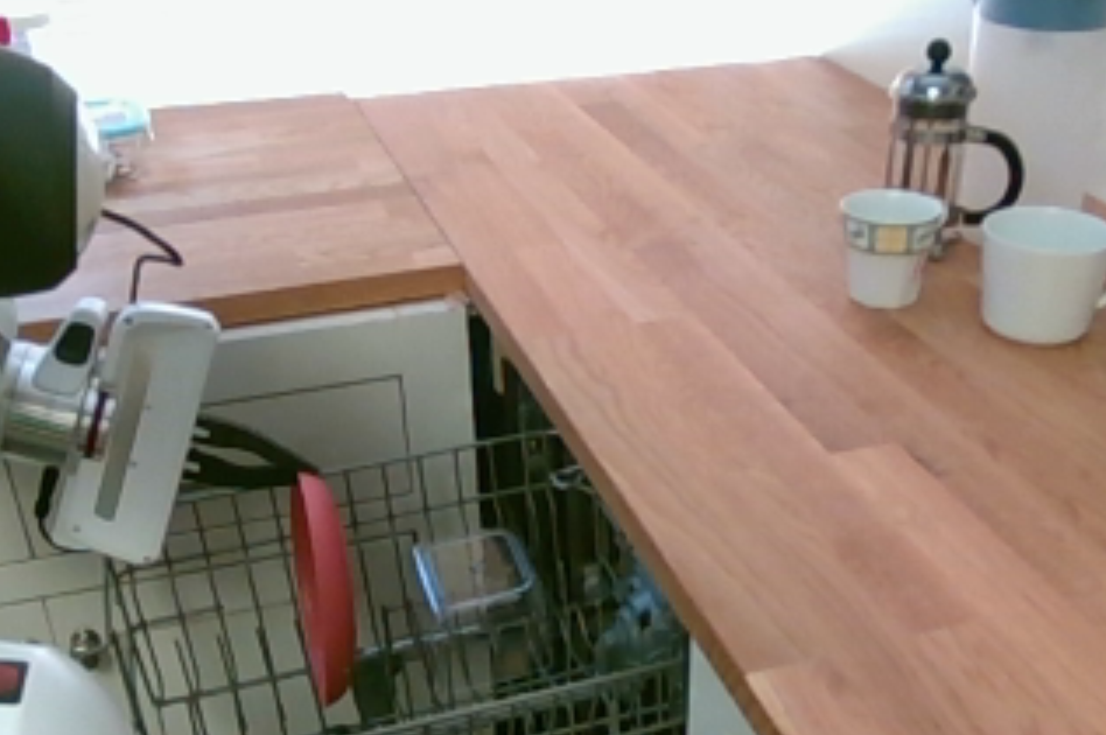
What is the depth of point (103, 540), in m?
1.040
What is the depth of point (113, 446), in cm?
102.4
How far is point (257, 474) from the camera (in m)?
1.064
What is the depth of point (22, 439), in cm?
98.1
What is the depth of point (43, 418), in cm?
97.7
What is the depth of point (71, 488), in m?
1.023
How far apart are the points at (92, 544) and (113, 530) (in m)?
0.019
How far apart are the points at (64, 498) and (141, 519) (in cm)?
5.7
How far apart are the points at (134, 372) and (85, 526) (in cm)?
12.5
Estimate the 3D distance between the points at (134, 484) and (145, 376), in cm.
8.4
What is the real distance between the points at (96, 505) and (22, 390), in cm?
10.6
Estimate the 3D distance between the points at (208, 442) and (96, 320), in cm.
12.3
